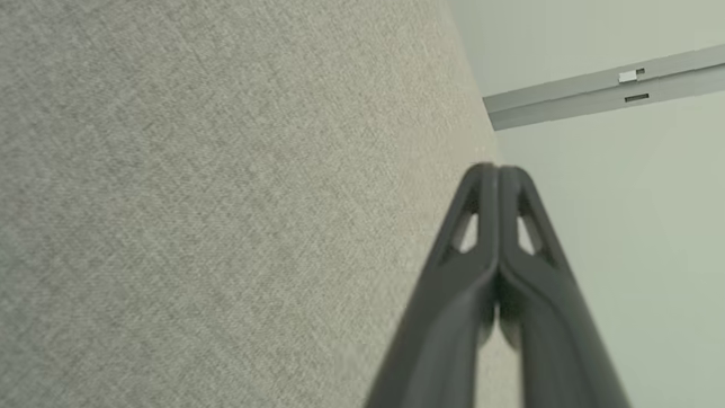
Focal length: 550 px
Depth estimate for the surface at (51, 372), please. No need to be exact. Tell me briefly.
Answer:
The camera sees the surface at (51, 372) at a depth of 0.15 m.
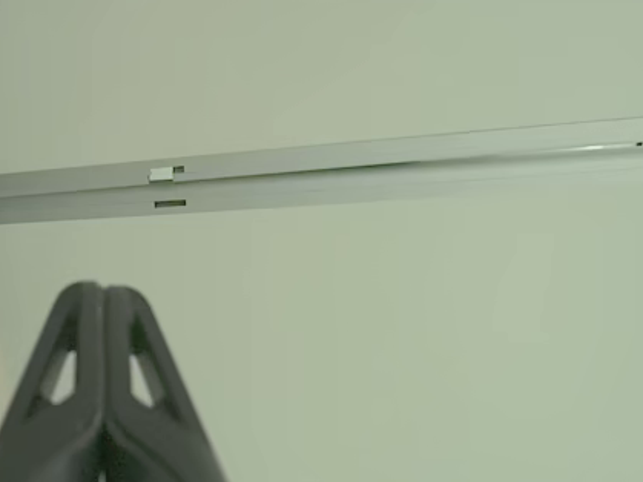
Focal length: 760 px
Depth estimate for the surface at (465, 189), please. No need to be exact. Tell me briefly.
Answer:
The camera sees the surface at (465, 189) at a depth of 0.85 m.
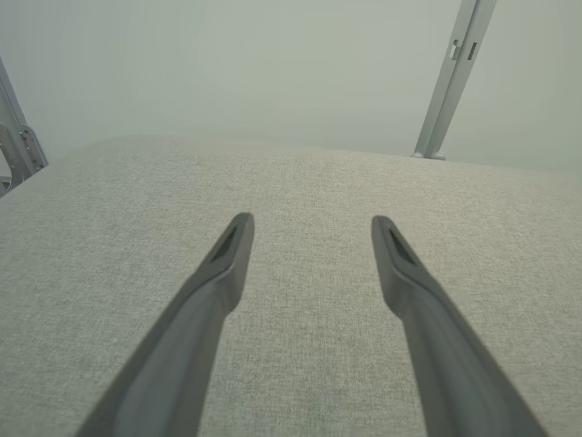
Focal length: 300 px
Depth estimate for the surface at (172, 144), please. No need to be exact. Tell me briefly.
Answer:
The camera sees the surface at (172, 144) at a depth of 0.39 m.
